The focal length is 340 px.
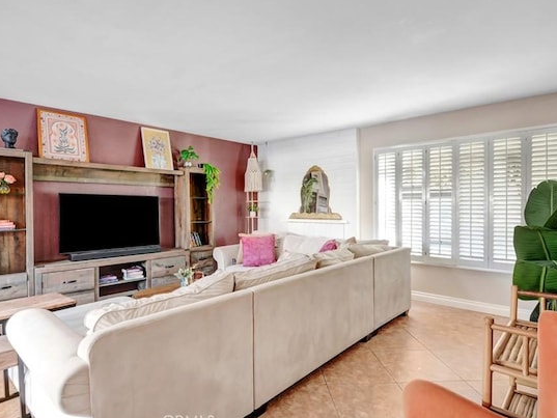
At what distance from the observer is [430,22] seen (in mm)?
2145

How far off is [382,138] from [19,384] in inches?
182

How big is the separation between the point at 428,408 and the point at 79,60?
305 centimetres

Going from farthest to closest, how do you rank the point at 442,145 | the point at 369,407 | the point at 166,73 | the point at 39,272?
the point at 442,145 → the point at 39,272 → the point at 166,73 → the point at 369,407

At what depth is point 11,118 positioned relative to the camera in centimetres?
348

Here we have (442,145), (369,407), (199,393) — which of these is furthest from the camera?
(442,145)

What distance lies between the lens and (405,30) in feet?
7.34

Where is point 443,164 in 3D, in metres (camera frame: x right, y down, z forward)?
(2.03, -0.55, 4.30)

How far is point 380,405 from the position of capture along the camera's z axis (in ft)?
7.14

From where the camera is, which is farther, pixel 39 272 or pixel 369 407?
pixel 39 272

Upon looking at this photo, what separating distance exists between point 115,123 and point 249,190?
2378mm

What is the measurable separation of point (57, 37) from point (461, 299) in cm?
477

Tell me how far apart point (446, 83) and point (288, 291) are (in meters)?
2.51

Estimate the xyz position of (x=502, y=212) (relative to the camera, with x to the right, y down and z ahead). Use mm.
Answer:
(2486, 36, 3913)

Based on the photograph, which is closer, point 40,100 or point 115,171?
point 40,100

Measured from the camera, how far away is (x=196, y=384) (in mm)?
1614

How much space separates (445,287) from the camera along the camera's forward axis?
4.36m

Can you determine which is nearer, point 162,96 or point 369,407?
point 369,407

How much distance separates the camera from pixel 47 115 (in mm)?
3698

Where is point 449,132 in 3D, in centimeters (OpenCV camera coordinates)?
(209, -94, 427)

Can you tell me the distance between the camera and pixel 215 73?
9.41 feet

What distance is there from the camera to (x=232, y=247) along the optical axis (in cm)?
487

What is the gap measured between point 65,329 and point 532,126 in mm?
4547
